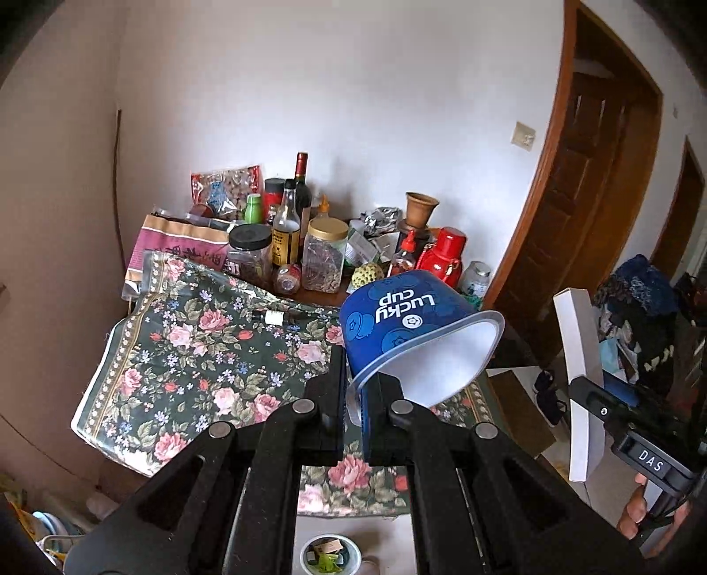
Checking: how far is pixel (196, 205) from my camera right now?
It's about 71.4 centimetres away.

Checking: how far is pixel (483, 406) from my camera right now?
It's about 42.9 centimetres away.

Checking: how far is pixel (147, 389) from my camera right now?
It's about 33.7 centimetres away.

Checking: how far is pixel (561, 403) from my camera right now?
It's about 113.8 centimetres away.

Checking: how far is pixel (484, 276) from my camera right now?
It's about 93.4 centimetres away.

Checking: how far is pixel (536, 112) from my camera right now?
It's about 62.9 centimetres away.

